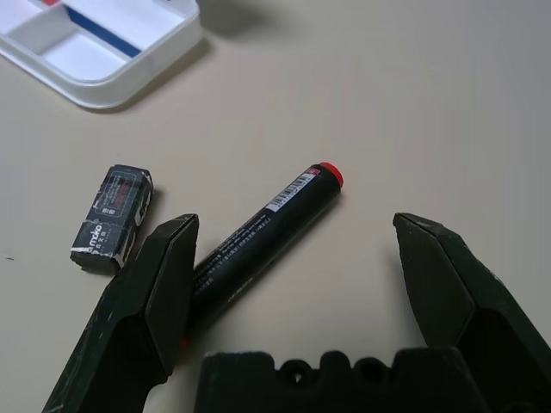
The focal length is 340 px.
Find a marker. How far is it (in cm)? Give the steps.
Location: (232, 266)
Opposite edges: (239, 229), (271, 262)
Size in pixels = √((271 − 239)² + (262 − 229)²) = 46 px
Actual size ≈ 1.8 cm
Depth = focal length × actual size / size in pixels = 340 × 1.8 / 46 = 13.3 cm
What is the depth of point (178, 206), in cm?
14.6
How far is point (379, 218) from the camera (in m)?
0.156
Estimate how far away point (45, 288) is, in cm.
12.3
